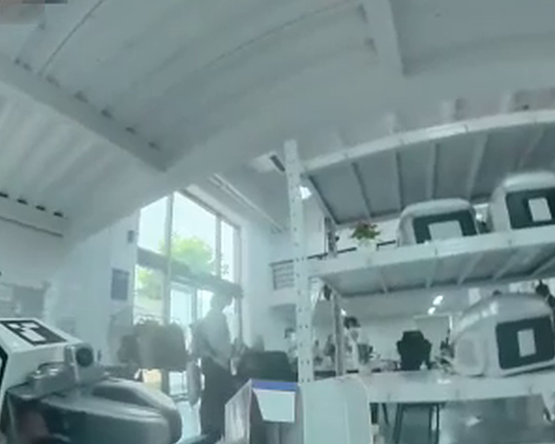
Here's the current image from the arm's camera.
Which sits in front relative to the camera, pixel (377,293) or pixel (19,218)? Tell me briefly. pixel (377,293)
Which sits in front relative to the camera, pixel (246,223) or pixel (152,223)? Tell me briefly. pixel (152,223)
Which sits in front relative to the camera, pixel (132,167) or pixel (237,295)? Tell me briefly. pixel (132,167)
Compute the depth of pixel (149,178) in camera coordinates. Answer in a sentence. It's roughly 256 centimeters from the lens.
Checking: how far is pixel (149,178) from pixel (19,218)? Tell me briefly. About 171 centimeters.
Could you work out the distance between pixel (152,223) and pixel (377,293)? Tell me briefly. 460 centimeters or so.
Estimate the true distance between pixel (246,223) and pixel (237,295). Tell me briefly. Roughly 197 centimeters in a straight line.
